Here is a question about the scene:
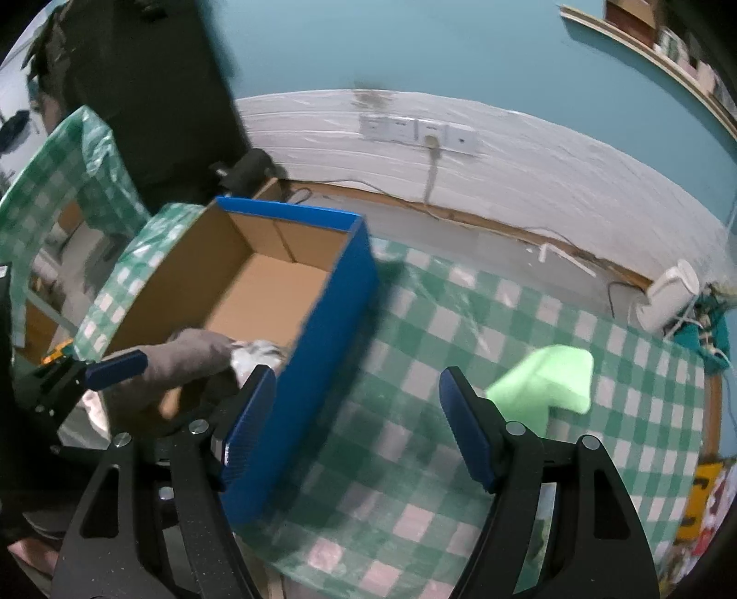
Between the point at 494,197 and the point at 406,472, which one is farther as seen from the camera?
the point at 494,197

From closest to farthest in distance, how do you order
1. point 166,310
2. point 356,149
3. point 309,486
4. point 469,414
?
point 469,414
point 309,486
point 166,310
point 356,149

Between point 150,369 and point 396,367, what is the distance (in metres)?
0.24

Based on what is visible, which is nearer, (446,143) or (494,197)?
(446,143)

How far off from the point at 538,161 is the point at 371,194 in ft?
1.88

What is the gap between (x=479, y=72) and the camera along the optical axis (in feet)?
1.51

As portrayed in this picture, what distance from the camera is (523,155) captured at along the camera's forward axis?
1.928 ft

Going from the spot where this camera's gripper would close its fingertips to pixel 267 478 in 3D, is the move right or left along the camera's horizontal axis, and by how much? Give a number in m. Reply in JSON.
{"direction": "left", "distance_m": 0.079}

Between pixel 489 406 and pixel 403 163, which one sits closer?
pixel 489 406

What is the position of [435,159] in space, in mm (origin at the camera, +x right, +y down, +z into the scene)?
(231, -405, 739)

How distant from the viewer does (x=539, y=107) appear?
1.499ft

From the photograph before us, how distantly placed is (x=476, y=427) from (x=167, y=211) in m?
0.66

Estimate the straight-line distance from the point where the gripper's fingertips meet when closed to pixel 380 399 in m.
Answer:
0.15

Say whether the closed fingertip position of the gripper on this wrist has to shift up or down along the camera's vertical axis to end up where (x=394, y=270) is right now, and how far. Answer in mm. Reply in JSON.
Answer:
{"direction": "up", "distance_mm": 70}

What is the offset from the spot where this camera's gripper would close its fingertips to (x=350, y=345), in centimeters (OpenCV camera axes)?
(-0.7, 1.3, 16.9)

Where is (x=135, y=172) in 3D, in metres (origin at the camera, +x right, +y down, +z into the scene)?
(-0.648, -0.371, 0.587)

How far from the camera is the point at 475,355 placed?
0.29m

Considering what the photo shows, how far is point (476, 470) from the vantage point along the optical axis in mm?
69

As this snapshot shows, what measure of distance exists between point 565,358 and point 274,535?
1.219ft

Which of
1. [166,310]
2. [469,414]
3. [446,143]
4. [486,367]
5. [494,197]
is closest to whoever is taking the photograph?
[469,414]

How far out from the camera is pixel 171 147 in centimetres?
66.7

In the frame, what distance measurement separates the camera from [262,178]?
938 mm

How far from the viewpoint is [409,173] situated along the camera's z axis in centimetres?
82.4

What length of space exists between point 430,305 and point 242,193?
0.83m

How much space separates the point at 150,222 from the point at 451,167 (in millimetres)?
802

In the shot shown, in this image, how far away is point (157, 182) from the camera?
0.68m

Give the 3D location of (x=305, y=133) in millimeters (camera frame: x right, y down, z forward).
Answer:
(-173, -558, 841)
